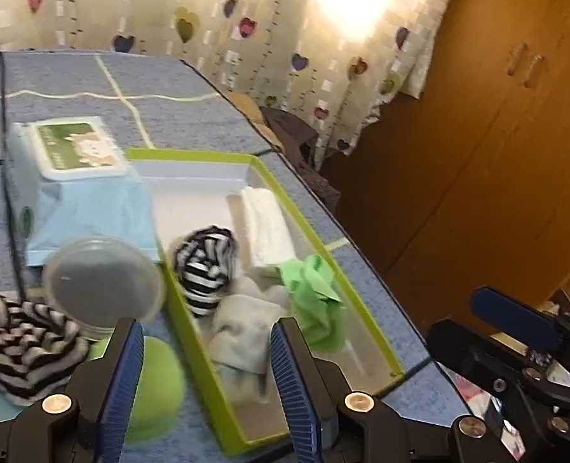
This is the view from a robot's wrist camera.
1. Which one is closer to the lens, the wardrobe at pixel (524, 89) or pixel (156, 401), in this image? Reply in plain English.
Of the wardrobe at pixel (524, 89) and pixel (156, 401), nearest the camera position is pixel (156, 401).
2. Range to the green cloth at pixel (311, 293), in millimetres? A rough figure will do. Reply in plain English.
As far as I can tell, the green cloth at pixel (311, 293) is 307mm from the camera.
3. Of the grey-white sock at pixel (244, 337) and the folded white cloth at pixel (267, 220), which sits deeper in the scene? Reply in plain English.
From the camera's viewpoint, the farther of the grey-white sock at pixel (244, 337) and the folded white cloth at pixel (267, 220) is the folded white cloth.
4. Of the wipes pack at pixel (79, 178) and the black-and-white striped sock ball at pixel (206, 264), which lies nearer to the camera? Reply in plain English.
Of the wipes pack at pixel (79, 178) and the black-and-white striped sock ball at pixel (206, 264), the lower depth value goes to the wipes pack.
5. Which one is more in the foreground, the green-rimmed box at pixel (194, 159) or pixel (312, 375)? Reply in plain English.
For the green-rimmed box at pixel (194, 159) versus pixel (312, 375), closer to the camera is pixel (312, 375).
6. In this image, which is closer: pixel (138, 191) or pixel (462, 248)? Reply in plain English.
Comparing pixel (138, 191) with pixel (462, 248), the nearer to the camera is pixel (138, 191).
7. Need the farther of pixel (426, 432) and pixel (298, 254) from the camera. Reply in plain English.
Of pixel (426, 432) and pixel (298, 254), the more remote from the camera is pixel (298, 254).
